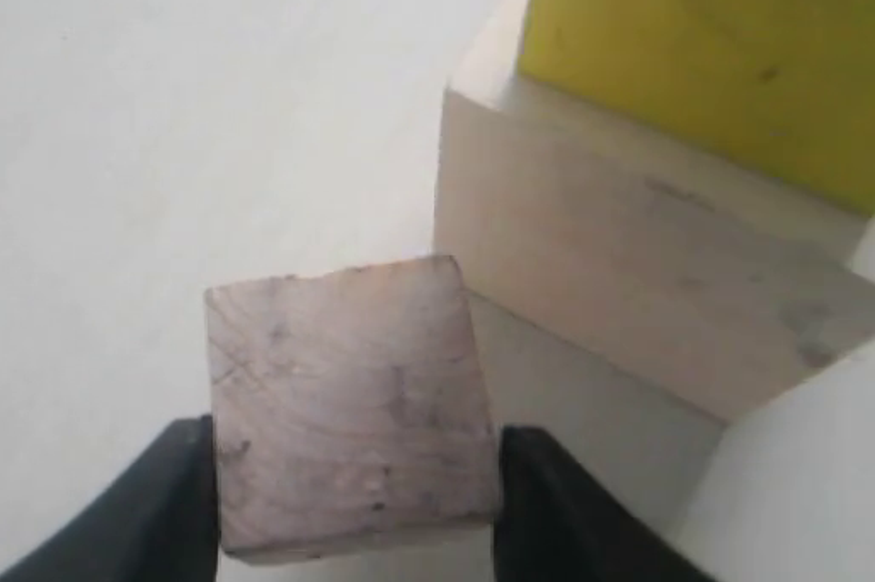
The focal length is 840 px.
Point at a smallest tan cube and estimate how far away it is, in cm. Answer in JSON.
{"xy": [354, 436], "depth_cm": 11.0}
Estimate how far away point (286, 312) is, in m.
0.119
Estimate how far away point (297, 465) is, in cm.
11.0
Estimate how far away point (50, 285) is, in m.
0.217
